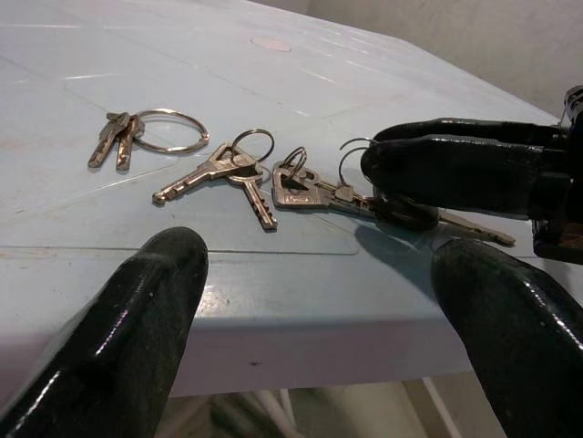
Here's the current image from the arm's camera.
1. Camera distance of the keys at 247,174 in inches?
7.0 inches
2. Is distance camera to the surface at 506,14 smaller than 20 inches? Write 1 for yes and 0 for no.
0
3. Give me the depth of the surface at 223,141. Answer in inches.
7.8 inches
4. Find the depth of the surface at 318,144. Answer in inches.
8.8 inches
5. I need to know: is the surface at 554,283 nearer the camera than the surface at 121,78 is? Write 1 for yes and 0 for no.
1
